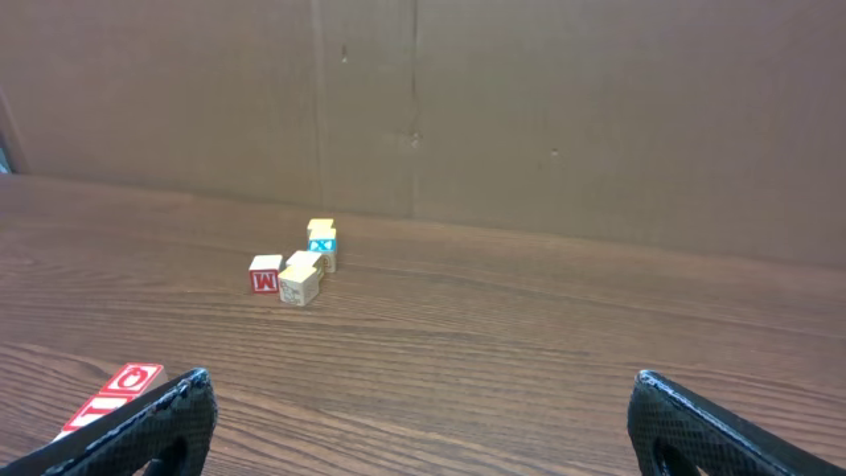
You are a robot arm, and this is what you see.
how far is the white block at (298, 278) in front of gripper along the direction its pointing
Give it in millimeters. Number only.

304

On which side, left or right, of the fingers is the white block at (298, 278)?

left

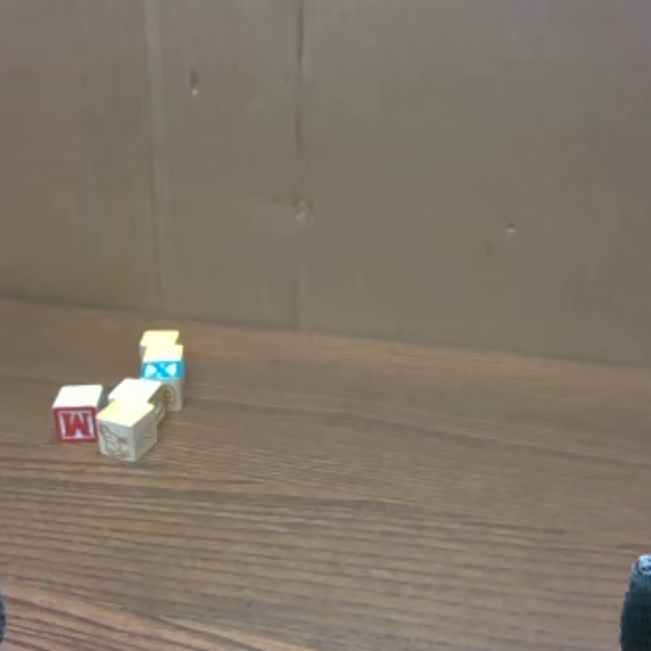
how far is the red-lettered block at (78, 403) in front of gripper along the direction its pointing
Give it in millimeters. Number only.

324

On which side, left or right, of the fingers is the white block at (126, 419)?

left

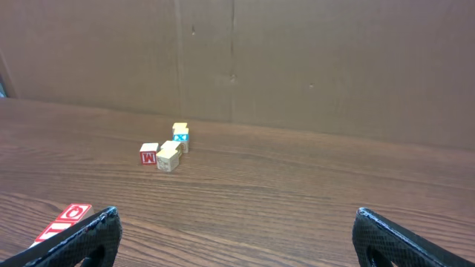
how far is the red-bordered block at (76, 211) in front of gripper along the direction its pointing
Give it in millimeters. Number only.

164

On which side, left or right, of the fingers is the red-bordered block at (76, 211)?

left

